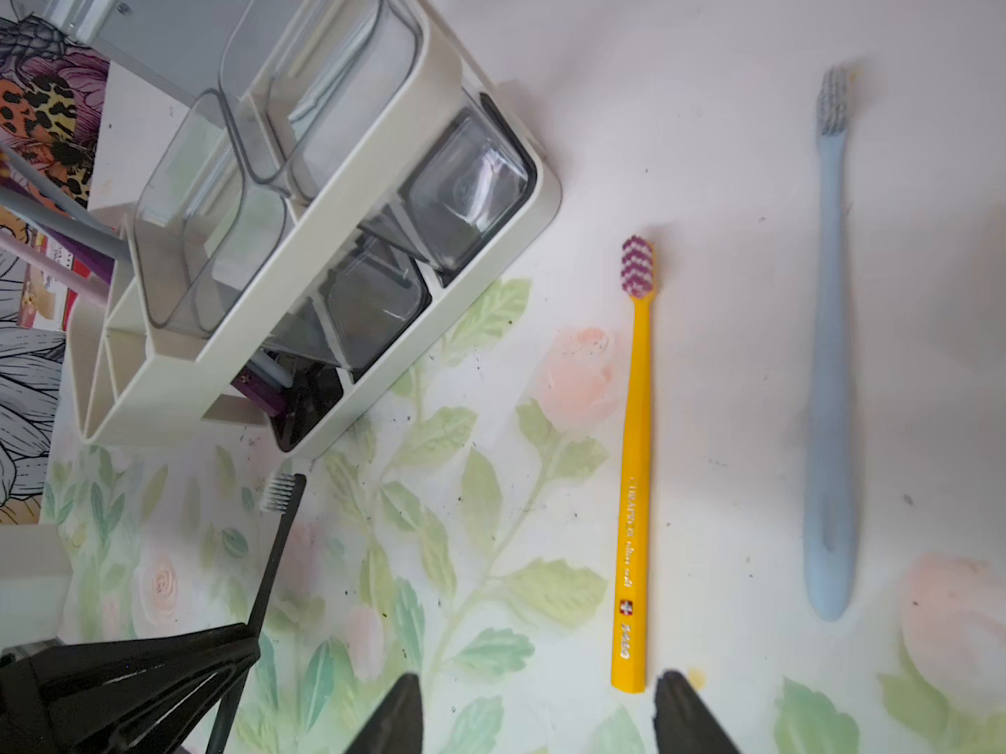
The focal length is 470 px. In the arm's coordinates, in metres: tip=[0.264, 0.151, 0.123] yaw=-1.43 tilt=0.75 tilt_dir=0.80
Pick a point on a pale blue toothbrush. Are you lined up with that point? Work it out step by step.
Pale blue toothbrush: pixel (829, 484)
Spot straight below the gripper: (680, 582)
Gap right in the image ≈ 0.055 m
Gap up in the image ≈ 0.039 m
Image right, in the arm's axes = (cos(yaw), sin(yaw)) = (cos(-1.43), sin(-1.43)) = (0.140, -0.990)
Image up, in the arm's axes = (-sin(yaw), cos(yaw)) = (0.990, 0.140)
Move = gap right × image right + gap up × image up = 0.055 × (0.140, -0.990) + 0.039 × (0.990, 0.140) = (0.046, -0.049) m
Goal = tip + move = (0.264, 0.151) + (0.046, -0.049) = (0.310, 0.102) m
Distance to move = √(0.046² + (-0.049)²) = 0.067 m
Lined up (within 0.02 m)? 0.067 ≥ 0.02, so no
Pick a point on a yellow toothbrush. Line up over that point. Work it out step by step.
Yellow toothbrush: pixel (637, 253)
Spot straight below the gripper: (680, 582)
Gap right in the image ≈ -0.010 m
Gap up in the image ≈ 0.128 m
Image right, in the arm's axes = (cos(yaw), sin(yaw)) = (cos(-1.43), sin(-1.43)) = (0.140, -0.990)
Image up, in the arm's axes = (-sin(yaw), cos(yaw)) = (0.990, 0.140)
Move = gap right × image right + gap up × image up = -0.010 × (0.140, -0.990) + 0.128 × (0.990, 0.140) = (0.125, 0.028) m
Goal = tip + move = (0.264, 0.151) + (0.125, 0.028) = (0.389, 0.179) m
Distance to move = √(0.125² + 0.028²) = 0.128 m
Lined up already (within 0.02 m)? 0.128 ≥ 0.02, so no
